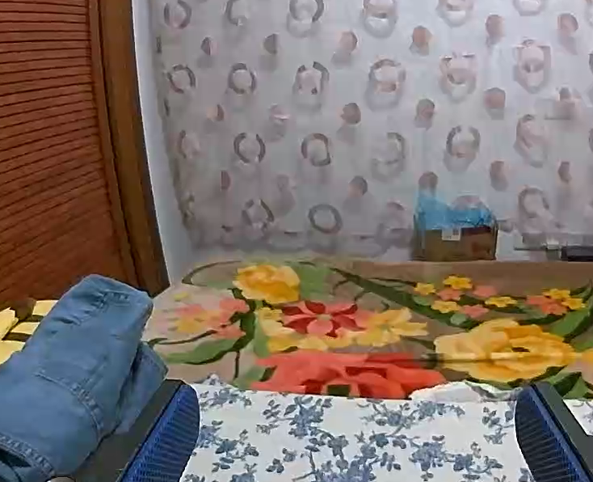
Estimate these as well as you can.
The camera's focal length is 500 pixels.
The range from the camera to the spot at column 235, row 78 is 2.2 m.
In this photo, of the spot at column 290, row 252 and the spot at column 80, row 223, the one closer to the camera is the spot at column 80, row 223.
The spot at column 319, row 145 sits 2.2 m from the camera.
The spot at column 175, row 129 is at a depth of 2.3 m.
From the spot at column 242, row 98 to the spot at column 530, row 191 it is 1.3 m.
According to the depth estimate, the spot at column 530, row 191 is 2.0 m from the camera.
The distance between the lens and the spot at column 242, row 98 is 2.2 m.
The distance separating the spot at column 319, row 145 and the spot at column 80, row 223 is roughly 1.2 m.
